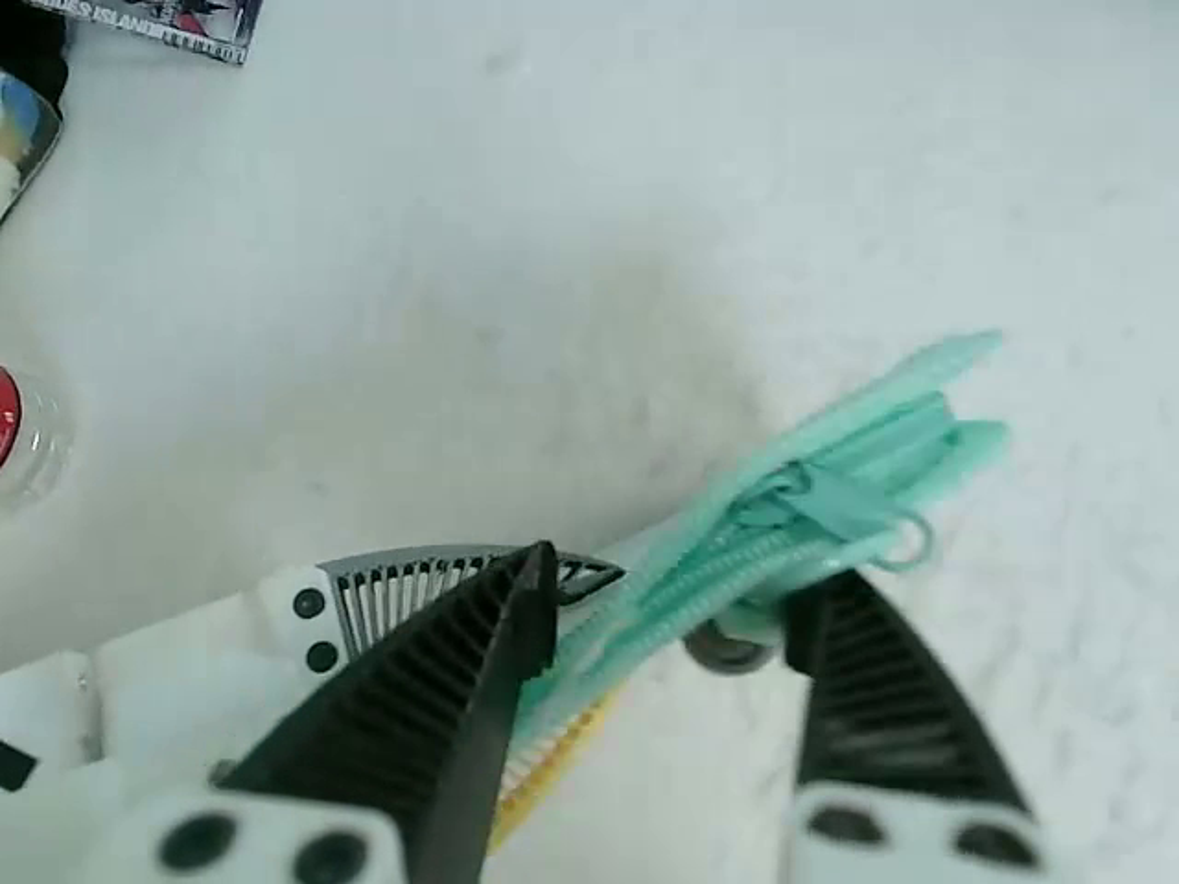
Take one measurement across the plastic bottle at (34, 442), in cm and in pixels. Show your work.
True size ≈ 5.3 cm
Edge pixels: (34, 376), (34, 500)
Size in the image = 500 − 376 = 124 px
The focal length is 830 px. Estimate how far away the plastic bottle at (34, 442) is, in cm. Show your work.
Distance = focal length × true size / size in the image = 830 × 5.3 / 124 = 35.5 cm
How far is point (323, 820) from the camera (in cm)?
7.5
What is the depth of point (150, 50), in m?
0.396
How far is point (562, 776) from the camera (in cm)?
30.4
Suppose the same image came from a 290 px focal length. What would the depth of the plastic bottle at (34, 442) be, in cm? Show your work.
Distance = focal length × true size / size in the image = 290 × 5.3 / 124 = 12.4 cm
